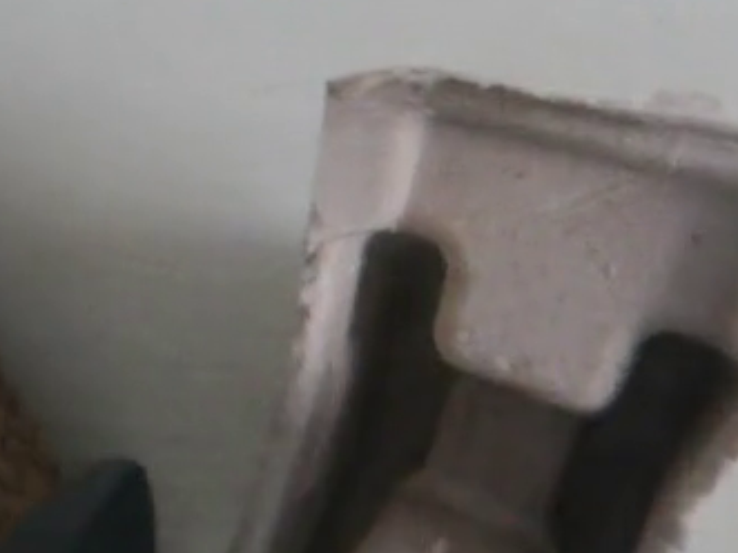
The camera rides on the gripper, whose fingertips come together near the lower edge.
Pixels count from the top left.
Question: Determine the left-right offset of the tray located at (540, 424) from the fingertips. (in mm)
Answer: I'd say 10 mm right.

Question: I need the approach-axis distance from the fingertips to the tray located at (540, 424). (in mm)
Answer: Close to 26 mm.

